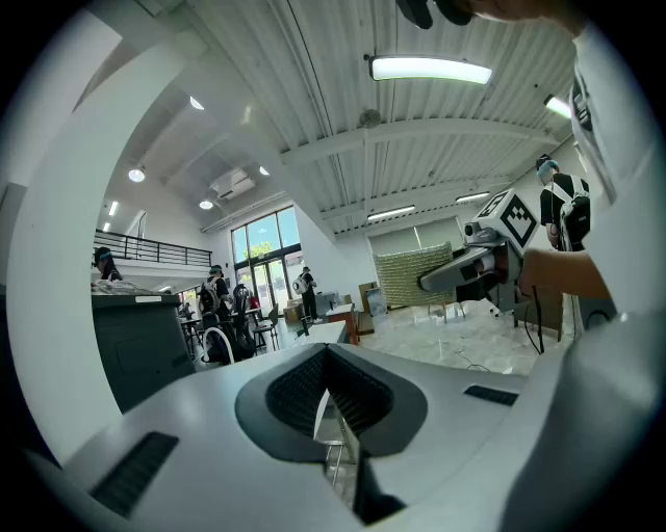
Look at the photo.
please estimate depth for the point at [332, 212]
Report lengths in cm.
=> About 337.7 centimetres.
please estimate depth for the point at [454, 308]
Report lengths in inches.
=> That's 107.9 inches.
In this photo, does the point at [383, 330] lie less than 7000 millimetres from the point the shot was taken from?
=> Yes
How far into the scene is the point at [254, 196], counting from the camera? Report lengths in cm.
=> About 499.8 centimetres from the camera.
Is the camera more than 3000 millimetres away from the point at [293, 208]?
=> Yes
